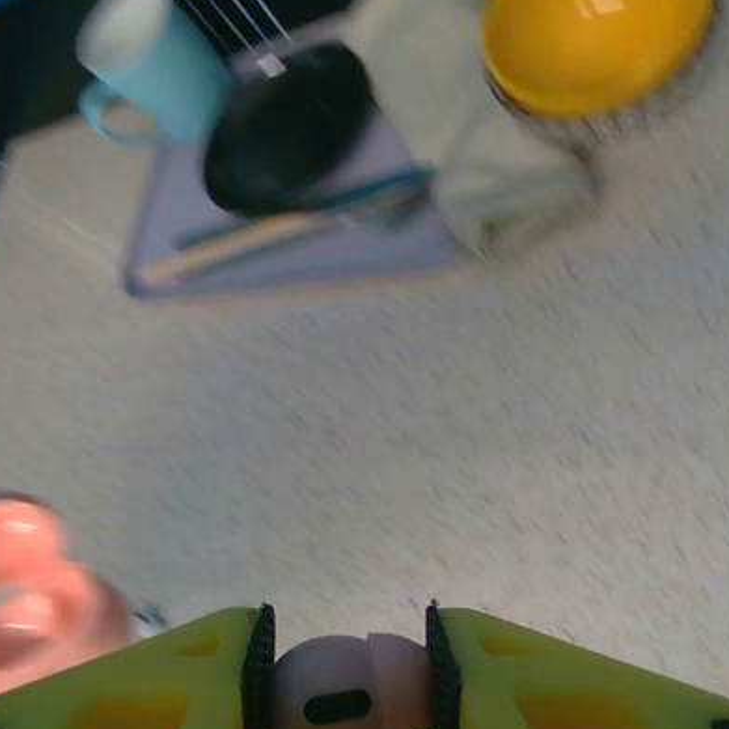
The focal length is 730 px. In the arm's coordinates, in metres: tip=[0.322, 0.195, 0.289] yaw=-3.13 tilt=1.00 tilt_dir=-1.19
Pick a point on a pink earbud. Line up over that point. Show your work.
Pink earbud: pixel (332, 705)
Going straight down, the gripper lands at: (349, 645)
Offset right in the image ≈ 0.004 m
Offset up in the image ≈ -0.008 m
Image right, in the arm's axes = (cos(yaw), sin(yaw)) = (cos(-3.13), sin(-3.13)) = (-1.000, -0.012)
Image up, in the arm's axes = (-sin(yaw), cos(yaw)) = (0.012, -1.000)
Move = offset right × image right + offset up × image up = 0.004 × (-1.000, -0.012) + (-0.008) × (0.012, -1.000) = (-0.004, 0.008) m
Target = tip + move = (0.322, 0.195) + (-0.004, 0.008) = (0.318, 0.203) m
Length of the move = √((-0.004)² + 0.008²) = 0.009 m
Lined up before the move (within 0.02 m)? 0.009 < 0.02, so yes
